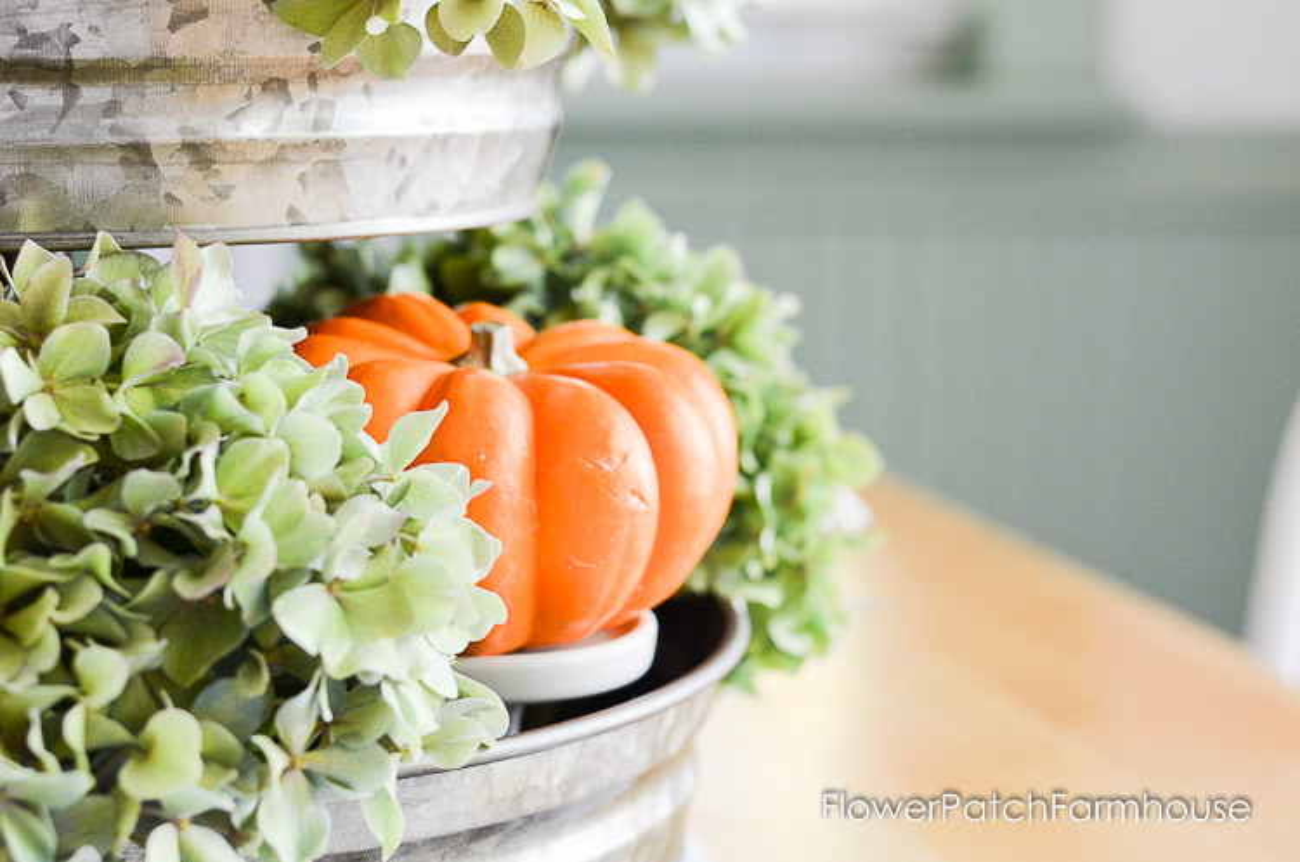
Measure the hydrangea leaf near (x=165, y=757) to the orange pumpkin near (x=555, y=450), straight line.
I'd say 13.0 centimeters.
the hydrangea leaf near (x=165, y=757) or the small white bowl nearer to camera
It's the hydrangea leaf.
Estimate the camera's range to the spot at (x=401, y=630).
Close to 38.0 centimeters.
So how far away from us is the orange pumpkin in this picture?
47.4 centimeters.
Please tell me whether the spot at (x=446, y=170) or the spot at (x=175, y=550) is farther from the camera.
It would be the spot at (x=446, y=170).
